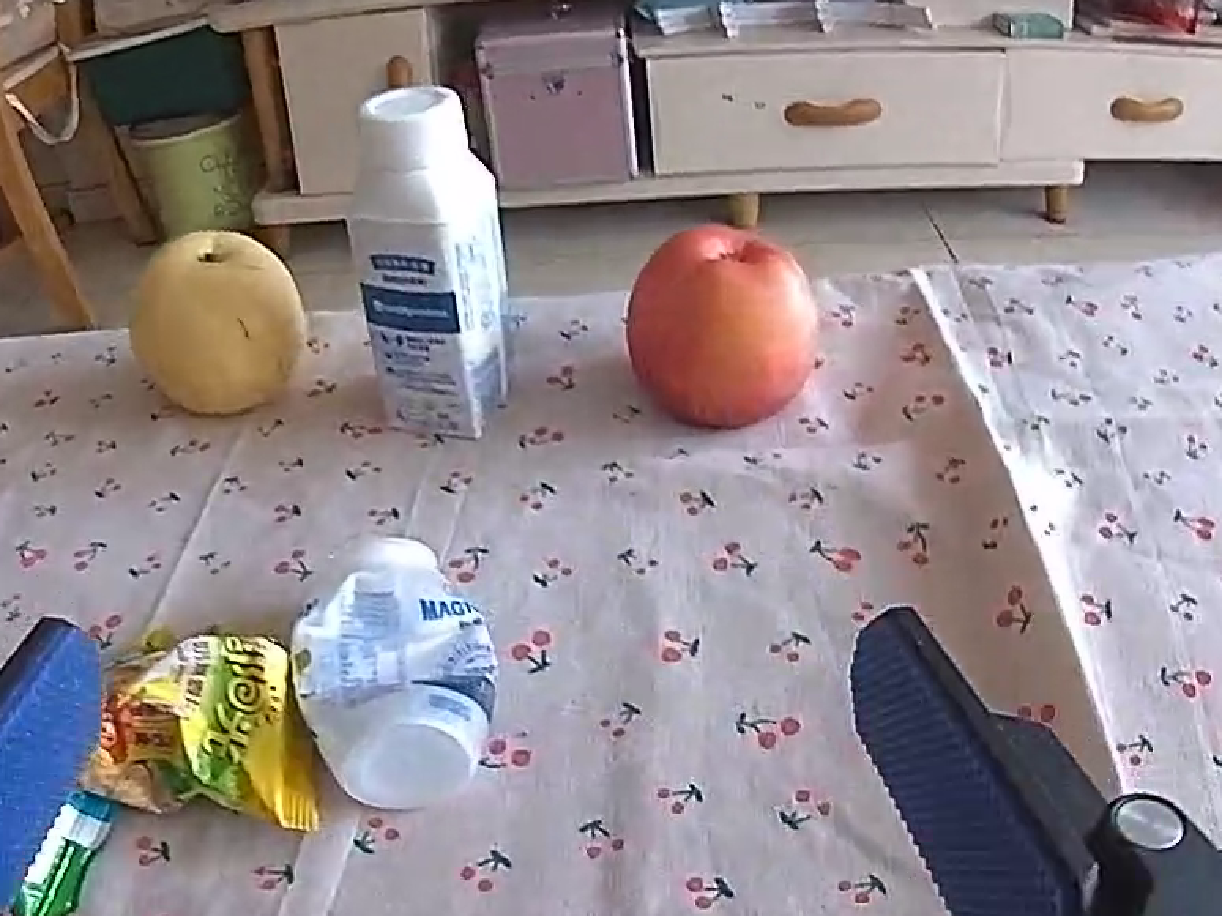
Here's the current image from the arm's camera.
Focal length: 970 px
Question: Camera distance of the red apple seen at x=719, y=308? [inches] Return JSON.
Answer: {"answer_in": 14.1}

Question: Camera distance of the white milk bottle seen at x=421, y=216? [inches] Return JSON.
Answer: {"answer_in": 13.8}

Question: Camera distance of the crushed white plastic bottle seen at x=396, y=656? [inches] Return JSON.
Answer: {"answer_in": 11.0}

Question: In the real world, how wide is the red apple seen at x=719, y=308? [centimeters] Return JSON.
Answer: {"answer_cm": 7.6}

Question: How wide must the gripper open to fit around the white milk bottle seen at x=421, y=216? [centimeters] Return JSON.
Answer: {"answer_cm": 5.7}

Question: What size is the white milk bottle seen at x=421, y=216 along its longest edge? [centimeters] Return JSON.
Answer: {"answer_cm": 14.1}

